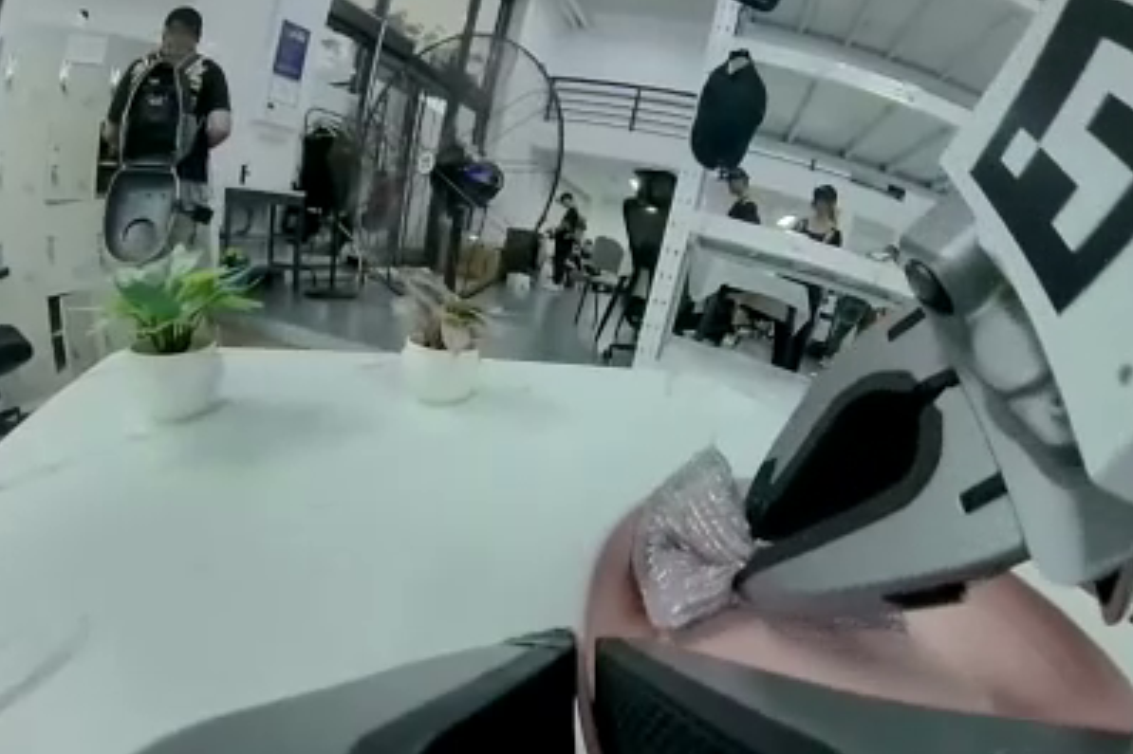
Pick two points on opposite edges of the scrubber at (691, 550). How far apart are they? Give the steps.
Real size ≈ 5.7 cm
Edge pixels: (672, 474), (707, 615)
Apparent size = sqrt((707 - 672)^2 + (615 - 474)^2) = 145 px
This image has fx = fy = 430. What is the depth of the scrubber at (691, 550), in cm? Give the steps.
Depth = focal length * real size / apparent size = 430 * 5.7 / 145 = 16.9 cm
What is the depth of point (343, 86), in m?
2.80
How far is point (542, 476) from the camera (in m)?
0.25
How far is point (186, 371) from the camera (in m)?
0.19
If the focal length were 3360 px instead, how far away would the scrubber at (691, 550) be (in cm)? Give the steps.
Depth = focal length * real size / apparent size = 3360 * 5.7 / 145 = 132.1 cm
